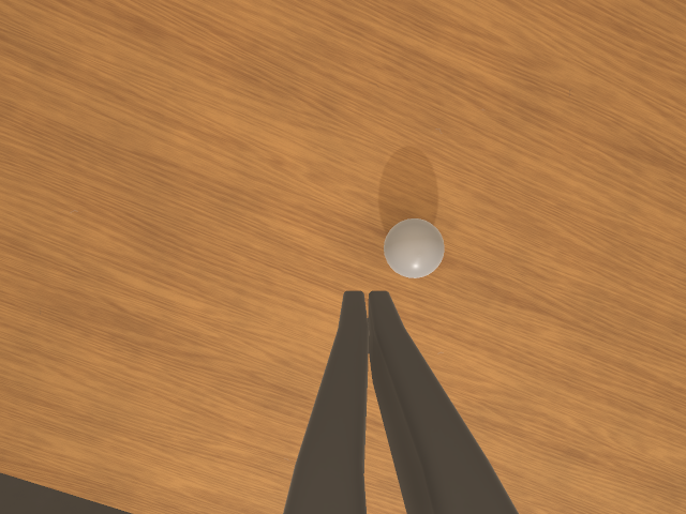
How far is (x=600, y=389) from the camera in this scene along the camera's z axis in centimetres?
34.5

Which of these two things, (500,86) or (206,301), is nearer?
(500,86)

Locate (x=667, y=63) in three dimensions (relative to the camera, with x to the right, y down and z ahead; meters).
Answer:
(0.224, -0.133, 0.277)

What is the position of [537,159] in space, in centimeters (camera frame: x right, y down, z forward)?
(14.2, -7.2, 29.3)

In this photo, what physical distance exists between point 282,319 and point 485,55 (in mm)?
244

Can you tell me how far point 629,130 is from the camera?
0.946 feet

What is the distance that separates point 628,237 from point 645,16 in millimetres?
152

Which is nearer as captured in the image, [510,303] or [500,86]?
[500,86]

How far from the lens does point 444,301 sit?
1.057ft

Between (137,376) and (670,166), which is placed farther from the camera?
(137,376)

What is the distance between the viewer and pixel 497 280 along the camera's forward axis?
0.318 m

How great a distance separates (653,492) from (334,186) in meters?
0.408

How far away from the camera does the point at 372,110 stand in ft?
0.931

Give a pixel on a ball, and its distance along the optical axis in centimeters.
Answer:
(414, 247), 26.7 centimeters

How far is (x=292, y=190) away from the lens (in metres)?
0.298

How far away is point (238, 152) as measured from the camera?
291mm

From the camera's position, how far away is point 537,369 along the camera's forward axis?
0.339 m

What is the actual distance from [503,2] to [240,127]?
19.6 cm
